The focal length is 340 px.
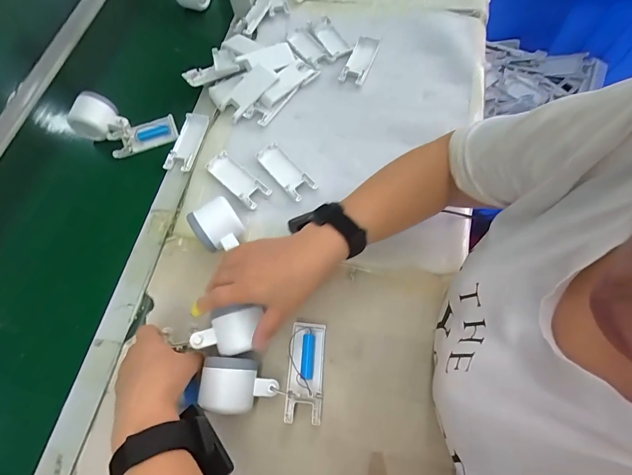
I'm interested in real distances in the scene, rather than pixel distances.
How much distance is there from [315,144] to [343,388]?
34.4 cm

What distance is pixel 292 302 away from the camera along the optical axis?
351 mm

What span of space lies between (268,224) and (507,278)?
1.001 ft

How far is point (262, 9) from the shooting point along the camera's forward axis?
0.57 m

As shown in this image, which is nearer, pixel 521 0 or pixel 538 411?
pixel 538 411

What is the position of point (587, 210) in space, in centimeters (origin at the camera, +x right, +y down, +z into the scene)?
(18.7, -1.8, 23.2)

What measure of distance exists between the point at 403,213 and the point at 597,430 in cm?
23.9

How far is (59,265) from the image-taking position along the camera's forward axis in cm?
78.7

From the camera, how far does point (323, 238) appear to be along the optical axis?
0.34m

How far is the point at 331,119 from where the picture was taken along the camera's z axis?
21.04 inches

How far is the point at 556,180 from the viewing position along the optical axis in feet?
0.84

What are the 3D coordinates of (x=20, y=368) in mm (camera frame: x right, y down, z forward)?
(-637, 283, 727)

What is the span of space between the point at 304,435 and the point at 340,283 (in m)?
0.18

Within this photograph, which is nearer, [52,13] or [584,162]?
[584,162]

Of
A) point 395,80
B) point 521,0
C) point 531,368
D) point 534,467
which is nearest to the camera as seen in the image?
point 534,467

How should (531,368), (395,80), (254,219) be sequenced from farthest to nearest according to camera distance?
1. (395,80)
2. (254,219)
3. (531,368)

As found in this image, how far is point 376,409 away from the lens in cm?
38.3

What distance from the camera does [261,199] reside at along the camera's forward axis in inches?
19.00

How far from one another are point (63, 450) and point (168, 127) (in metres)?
0.44

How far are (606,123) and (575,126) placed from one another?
0.075 ft

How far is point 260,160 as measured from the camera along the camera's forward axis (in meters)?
0.50

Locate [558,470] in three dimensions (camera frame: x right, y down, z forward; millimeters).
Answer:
(133, 128, 185)

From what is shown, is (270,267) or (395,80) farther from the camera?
(395,80)
